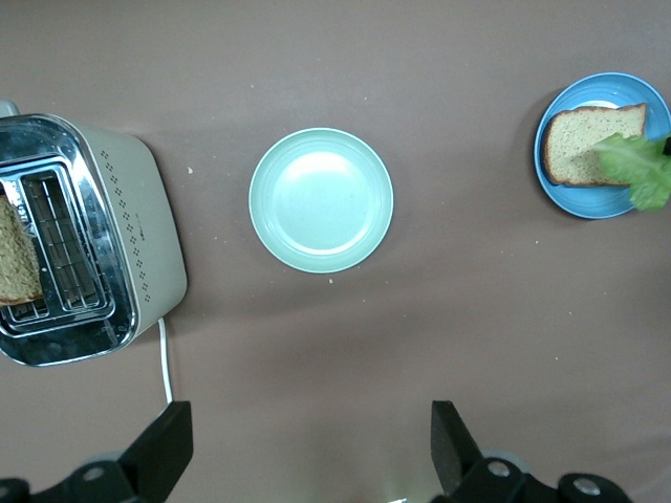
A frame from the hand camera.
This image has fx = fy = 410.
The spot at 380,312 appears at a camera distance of 616 millimetres.
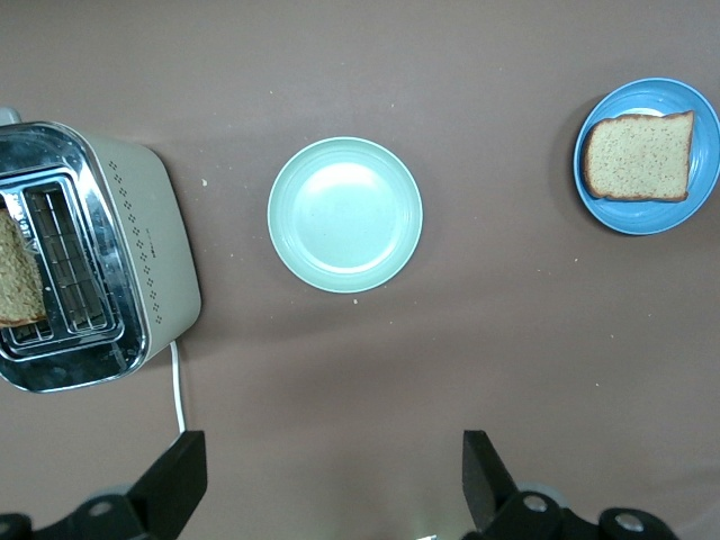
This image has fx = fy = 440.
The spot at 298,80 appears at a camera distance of 552 millimetres.
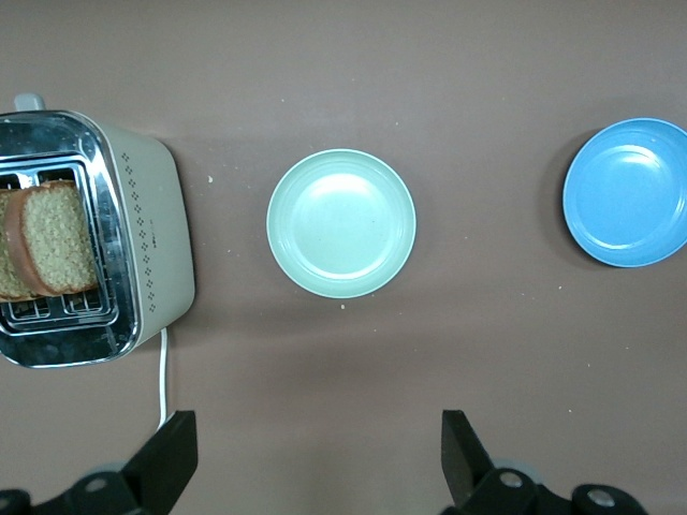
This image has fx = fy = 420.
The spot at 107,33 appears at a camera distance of 538 millimetres.
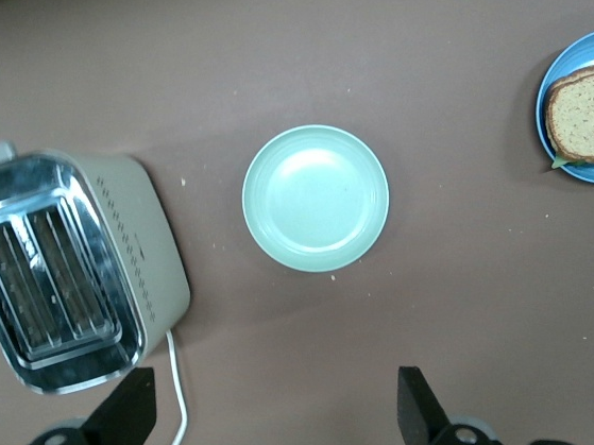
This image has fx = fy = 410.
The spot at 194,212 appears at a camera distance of 593 millimetres.
